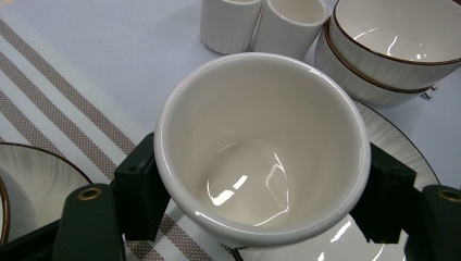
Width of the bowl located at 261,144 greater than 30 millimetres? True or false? True.
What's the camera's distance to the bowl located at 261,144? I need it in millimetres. Maybe 119 millimetres.
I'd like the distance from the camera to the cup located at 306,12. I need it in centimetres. Close to 25.1 centimetres.
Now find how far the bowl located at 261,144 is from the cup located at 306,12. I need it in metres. Close to 0.199 metres.
